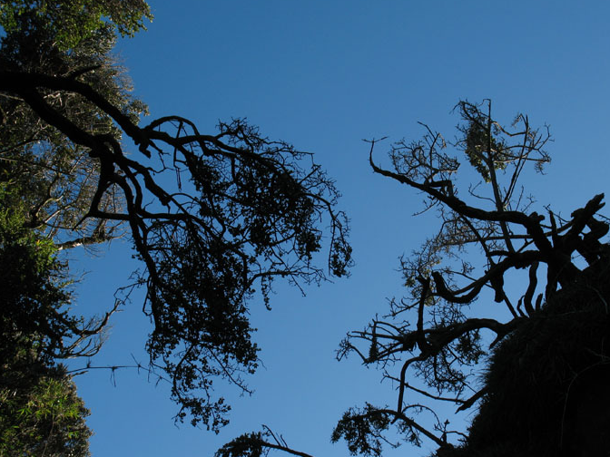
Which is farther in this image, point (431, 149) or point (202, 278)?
point (431, 149)

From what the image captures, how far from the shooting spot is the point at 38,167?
17.7 meters

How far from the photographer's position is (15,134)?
16.6 m

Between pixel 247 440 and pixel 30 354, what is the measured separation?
4.58 meters

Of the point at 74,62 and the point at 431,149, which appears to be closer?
the point at 431,149

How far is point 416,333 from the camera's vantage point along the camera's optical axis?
854cm

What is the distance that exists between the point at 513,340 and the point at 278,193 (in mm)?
4154

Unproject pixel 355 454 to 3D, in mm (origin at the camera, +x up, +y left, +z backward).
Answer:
(-3874, -862, -8594)

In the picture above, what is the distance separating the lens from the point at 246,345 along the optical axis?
7.67 m

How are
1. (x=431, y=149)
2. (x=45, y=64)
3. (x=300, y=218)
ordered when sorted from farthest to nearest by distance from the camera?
1. (x=45, y=64)
2. (x=431, y=149)
3. (x=300, y=218)

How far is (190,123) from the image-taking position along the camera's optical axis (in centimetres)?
788

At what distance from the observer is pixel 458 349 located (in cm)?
911

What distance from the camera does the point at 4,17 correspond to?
1201 cm

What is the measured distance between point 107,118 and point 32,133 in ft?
8.03

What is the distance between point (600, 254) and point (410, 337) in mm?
3461

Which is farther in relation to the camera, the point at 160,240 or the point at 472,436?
the point at 160,240

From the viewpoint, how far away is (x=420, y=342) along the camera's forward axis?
27.4 ft

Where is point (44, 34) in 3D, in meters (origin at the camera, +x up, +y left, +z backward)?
(6.13, 8.23, -16.11)

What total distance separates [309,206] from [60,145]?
1367 centimetres

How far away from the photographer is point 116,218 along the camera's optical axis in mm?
7240

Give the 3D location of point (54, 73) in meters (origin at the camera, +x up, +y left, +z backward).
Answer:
(5.23, 8.45, -17.18)

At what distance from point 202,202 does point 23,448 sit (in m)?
7.61

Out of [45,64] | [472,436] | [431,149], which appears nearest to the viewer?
[472,436]
